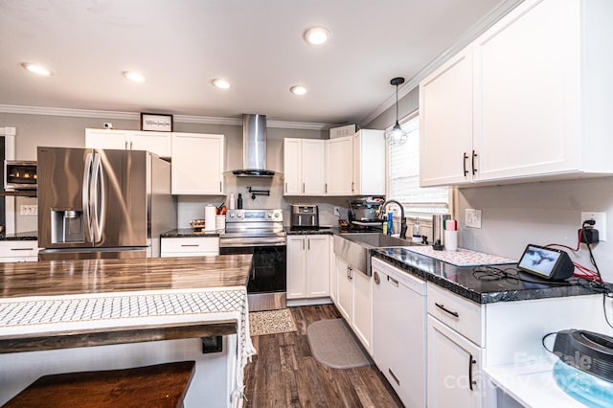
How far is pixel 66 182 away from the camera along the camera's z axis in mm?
2404

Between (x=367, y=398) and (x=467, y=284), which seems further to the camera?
(x=367, y=398)

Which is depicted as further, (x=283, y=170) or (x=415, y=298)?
(x=283, y=170)

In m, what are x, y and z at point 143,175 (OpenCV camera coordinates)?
(-1.63, -0.28, 2.51)

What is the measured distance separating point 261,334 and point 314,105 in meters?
2.54

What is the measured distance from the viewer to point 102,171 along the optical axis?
2447mm

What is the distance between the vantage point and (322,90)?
8.54ft

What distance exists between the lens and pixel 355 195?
3.26m

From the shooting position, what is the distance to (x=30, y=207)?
9.92 feet

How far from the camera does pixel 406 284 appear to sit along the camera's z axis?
140cm

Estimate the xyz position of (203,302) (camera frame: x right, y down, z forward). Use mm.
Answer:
(-360, 344, 882)

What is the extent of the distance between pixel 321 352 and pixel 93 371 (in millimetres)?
1641

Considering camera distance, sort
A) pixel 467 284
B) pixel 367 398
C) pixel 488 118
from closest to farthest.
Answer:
pixel 467 284
pixel 488 118
pixel 367 398

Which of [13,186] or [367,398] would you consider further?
[13,186]

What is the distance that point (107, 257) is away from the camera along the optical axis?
8.02 feet

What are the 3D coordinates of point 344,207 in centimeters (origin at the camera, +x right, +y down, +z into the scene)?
(56, 5, 373)

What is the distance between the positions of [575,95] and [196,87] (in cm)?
274

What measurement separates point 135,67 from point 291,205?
2.21 metres

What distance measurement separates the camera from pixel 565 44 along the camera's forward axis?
3.09ft

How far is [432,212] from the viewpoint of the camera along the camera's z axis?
2.29 metres

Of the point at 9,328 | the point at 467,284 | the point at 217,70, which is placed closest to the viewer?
the point at 9,328

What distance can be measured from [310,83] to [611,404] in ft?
8.54

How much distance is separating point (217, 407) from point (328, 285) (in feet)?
6.94
